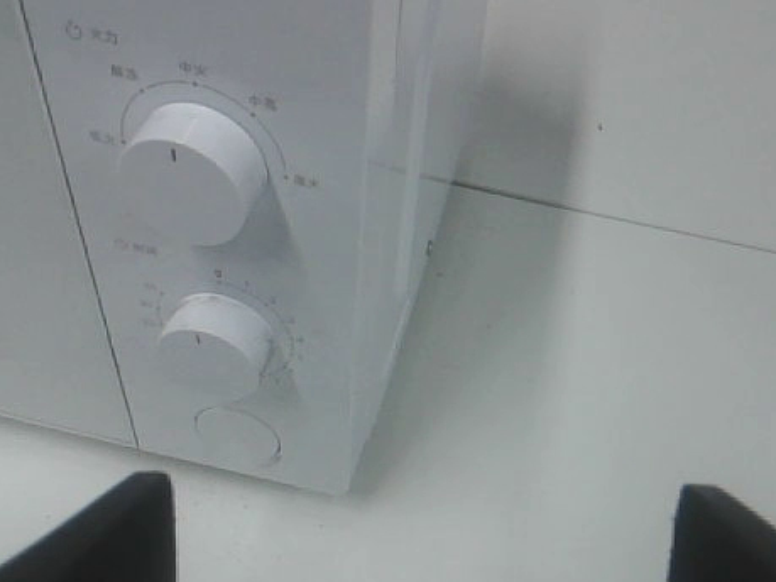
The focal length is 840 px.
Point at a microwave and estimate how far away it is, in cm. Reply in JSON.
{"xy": [174, 154], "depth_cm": 21.9}
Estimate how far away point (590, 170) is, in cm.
52.4
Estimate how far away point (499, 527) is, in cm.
35.9
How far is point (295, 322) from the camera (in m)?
0.278
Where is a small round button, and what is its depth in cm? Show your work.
Location: (239, 440)
Endpoints: (197, 428), (279, 453)
Apparent size = sqrt((279 - 197)^2 + (453 - 428)^2) = 86 px
True size: about 3.4 cm
Depth = focal length * true size / apparent size = 840 * 3.4 / 86 = 33.2 cm
